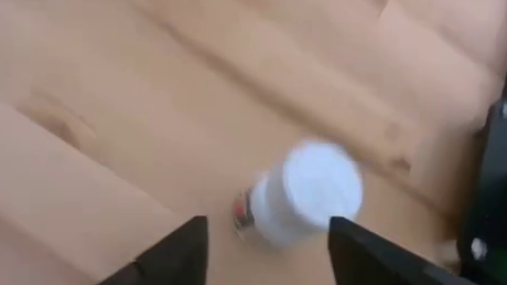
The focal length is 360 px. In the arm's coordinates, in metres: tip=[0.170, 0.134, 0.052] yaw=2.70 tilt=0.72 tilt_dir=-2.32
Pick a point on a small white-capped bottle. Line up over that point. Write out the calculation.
Small white-capped bottle: pixel (299, 194)
Going straight down, the gripper lands at: (222, 251)
Offset right in the picture ≈ 0.012 m
Offset up in the picture ≈ 0.014 m
Picture right, in the arm's axes = (cos(yaw), sin(yaw)) = (cos(2.70), sin(2.70)) = (-0.904, 0.427)
Picture up, in the arm's axes = (-sin(yaw), cos(yaw)) = (-0.427, -0.904)
Move = offset right × picture right + offset up × picture up = 0.012 × (-0.904, 0.427) + 0.014 × (-0.427, -0.904) = (-0.017, -0.008) m
Target = tip + move = (0.170, 0.134) + (-0.017, -0.008) = (0.153, 0.126) m
Distance to move = √((-0.017)² + (-0.008)²) = 0.019 m
Lined up before the move (within 0.02 m)? 0.019 < 0.02, so yes
